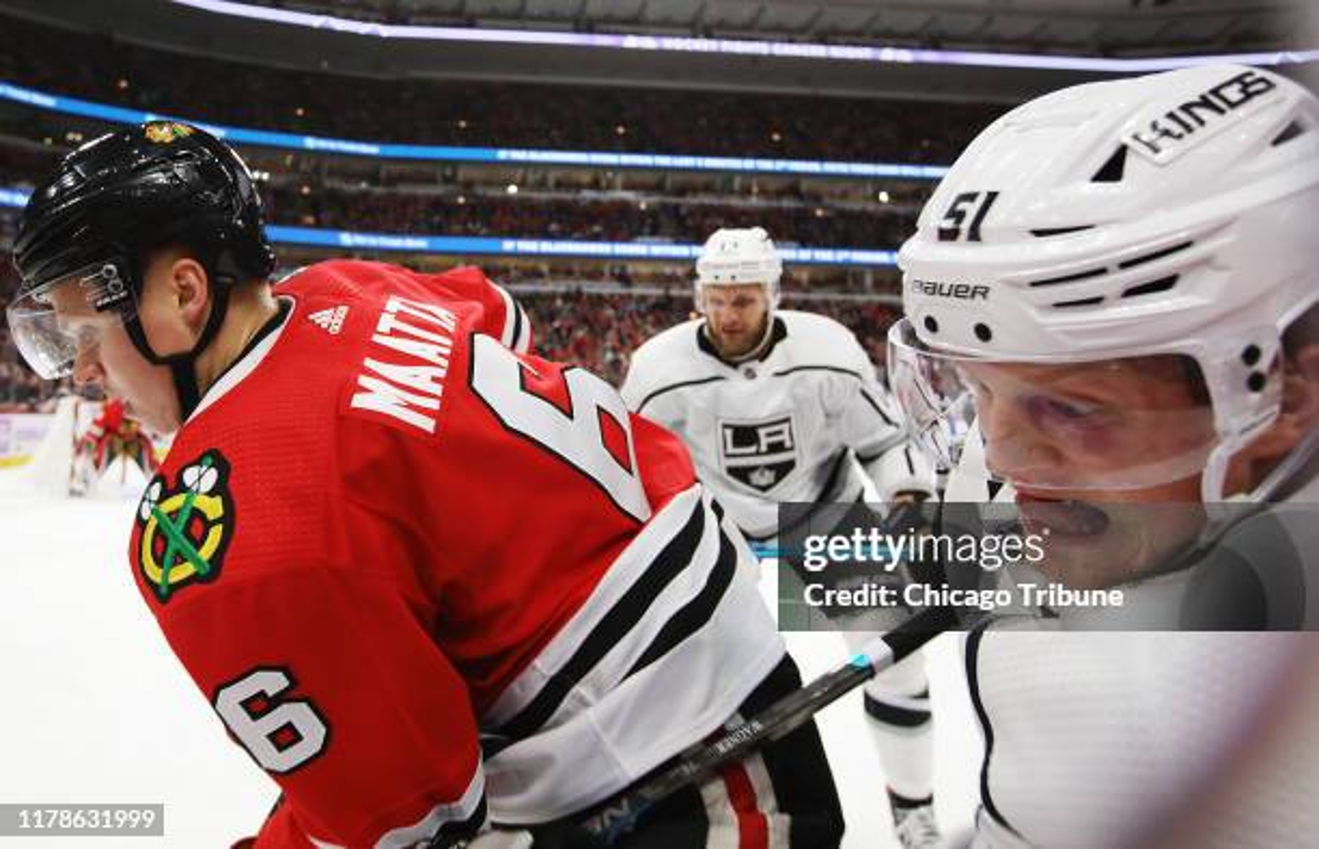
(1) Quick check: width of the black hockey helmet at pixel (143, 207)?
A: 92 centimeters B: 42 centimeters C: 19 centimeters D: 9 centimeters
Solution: C
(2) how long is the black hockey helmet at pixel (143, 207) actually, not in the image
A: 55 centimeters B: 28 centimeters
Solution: B
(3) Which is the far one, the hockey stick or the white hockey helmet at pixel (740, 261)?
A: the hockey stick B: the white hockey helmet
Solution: B
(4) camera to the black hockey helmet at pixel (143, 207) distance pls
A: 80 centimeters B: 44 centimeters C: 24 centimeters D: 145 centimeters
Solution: D
